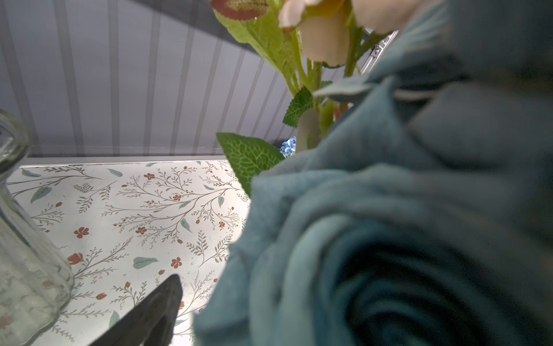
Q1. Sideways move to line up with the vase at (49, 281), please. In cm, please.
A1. left 26.4cm

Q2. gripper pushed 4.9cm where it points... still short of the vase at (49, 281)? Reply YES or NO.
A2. YES

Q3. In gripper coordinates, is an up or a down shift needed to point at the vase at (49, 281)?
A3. down

